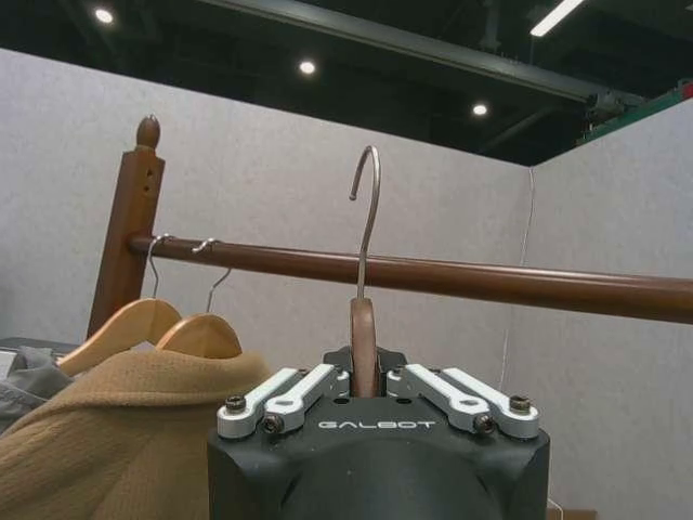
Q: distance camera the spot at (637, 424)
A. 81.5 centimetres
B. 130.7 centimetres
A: B.
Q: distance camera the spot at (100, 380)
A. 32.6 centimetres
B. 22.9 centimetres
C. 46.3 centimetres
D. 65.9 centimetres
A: A.
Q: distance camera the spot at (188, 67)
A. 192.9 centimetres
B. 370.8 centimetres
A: B.
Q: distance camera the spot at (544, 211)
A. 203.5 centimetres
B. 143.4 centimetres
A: A.
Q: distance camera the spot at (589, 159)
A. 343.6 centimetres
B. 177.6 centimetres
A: B.
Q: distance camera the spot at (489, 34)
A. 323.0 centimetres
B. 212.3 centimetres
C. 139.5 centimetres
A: A.
